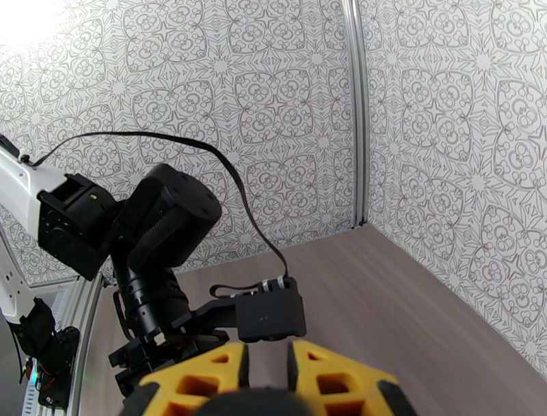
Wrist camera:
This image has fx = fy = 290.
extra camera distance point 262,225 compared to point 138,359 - 56.4 cm
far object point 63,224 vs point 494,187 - point 494,187
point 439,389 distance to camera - 28.1 cm
